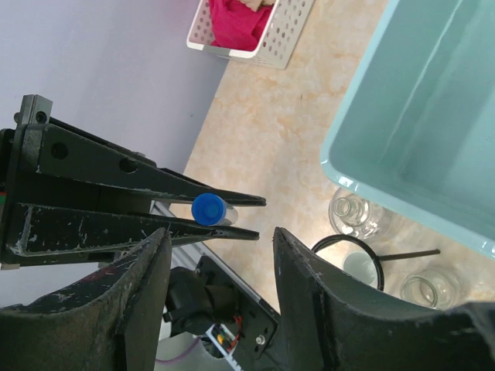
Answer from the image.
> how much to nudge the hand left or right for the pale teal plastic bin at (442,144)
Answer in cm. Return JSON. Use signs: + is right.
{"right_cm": 25.1}
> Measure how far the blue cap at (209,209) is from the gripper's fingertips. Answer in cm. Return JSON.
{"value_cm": 1.6}
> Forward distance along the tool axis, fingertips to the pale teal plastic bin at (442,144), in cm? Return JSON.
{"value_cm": 20.8}
